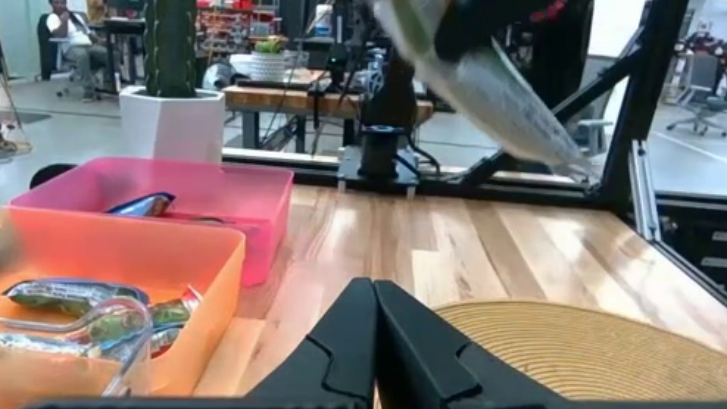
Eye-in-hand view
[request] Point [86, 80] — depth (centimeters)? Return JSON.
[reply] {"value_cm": 448.2}
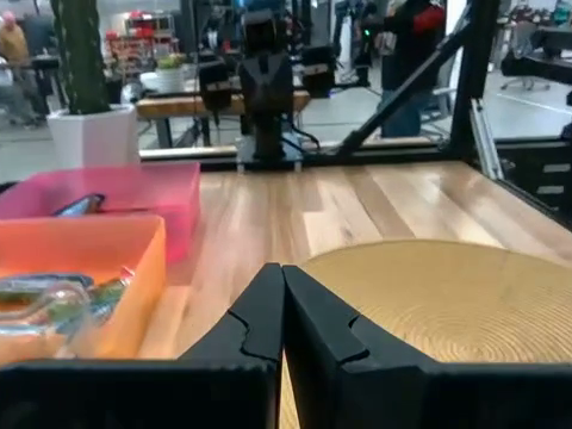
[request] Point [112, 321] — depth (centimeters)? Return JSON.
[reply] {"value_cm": 26.4}
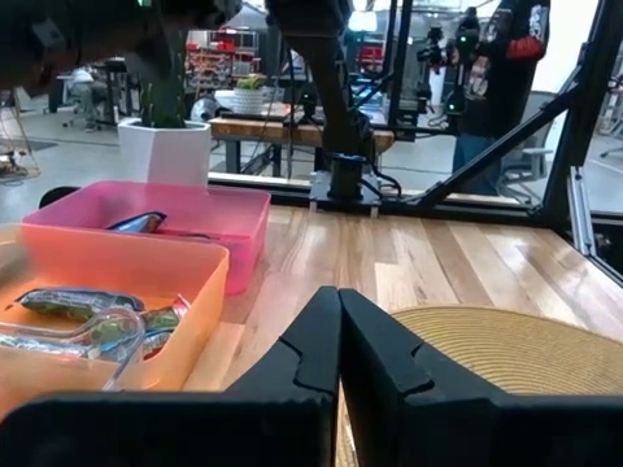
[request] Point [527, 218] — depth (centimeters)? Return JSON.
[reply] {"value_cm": 75.3}
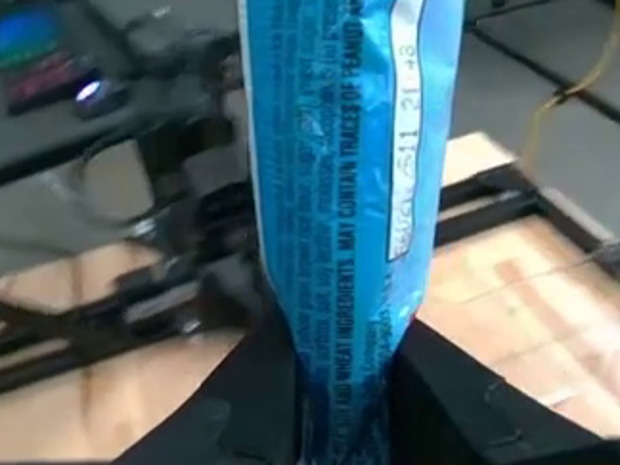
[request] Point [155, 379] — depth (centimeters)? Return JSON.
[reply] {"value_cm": 61.0}
